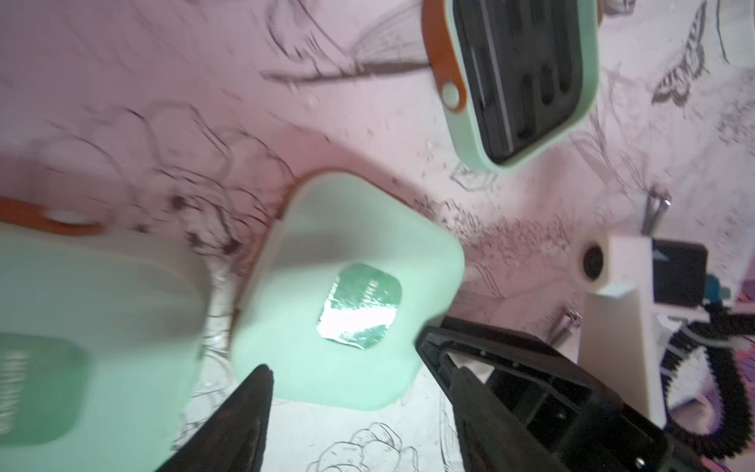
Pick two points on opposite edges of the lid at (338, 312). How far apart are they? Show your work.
True span ~ 10.6 cm
Edges: (296, 399), (394, 198)
Span in pixels = sqrt((394 - 296)**2 + (399 - 198)**2) = 224 px
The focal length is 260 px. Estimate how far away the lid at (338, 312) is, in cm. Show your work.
Depth = focal length * true span / span in pixels = 260 * 10.6 / 224 = 12.3 cm
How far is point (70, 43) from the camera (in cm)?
9.4
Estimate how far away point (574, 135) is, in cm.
20.0
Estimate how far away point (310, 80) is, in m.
0.125
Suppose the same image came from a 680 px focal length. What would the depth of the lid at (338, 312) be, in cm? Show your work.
Depth = focal length * true span / span in pixels = 680 * 10.6 / 224 = 32.2 cm
